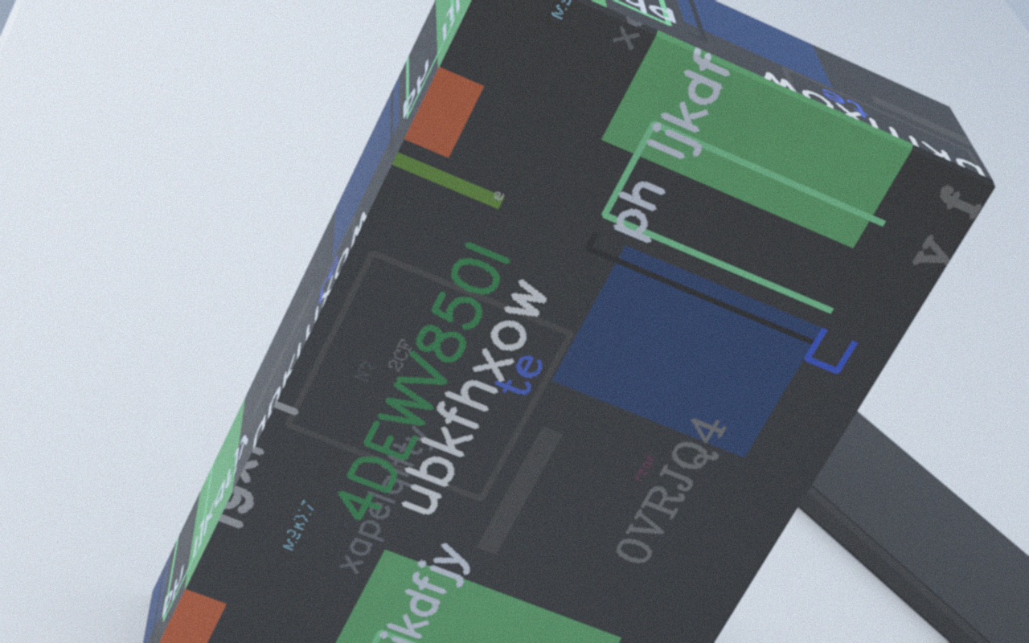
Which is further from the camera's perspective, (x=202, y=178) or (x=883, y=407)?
(x=883, y=407)

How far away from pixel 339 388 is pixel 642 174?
0.226 feet

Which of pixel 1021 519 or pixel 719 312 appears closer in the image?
pixel 719 312

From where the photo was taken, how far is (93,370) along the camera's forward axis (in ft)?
1.761

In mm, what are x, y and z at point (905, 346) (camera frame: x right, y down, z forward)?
(143, 9, 810)

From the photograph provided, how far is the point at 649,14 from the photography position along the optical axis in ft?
1.261

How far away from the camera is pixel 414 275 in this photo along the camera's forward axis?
397 millimetres

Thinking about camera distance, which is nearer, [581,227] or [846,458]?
[581,227]

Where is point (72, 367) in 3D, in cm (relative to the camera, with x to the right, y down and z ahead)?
(-10.7, 1.1, 53.4)

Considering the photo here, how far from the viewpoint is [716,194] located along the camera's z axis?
0.392 metres

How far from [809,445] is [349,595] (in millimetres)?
93

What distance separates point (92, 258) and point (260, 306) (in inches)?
1.91

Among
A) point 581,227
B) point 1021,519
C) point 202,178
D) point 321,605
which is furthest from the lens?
point 1021,519

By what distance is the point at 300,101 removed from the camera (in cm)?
74.7

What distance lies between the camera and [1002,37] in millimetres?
1360

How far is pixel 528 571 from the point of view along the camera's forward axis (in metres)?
0.427

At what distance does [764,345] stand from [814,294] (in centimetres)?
1.3

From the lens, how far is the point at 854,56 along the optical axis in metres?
1.149

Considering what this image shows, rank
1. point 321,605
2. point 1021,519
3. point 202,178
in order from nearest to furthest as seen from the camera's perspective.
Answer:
point 321,605
point 202,178
point 1021,519

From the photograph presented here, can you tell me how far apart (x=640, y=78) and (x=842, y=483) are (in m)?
0.302

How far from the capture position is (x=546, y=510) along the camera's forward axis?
0.421m

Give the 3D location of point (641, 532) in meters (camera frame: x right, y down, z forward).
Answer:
(0.024, 0.040, 0.424)

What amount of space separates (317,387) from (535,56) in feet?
0.247
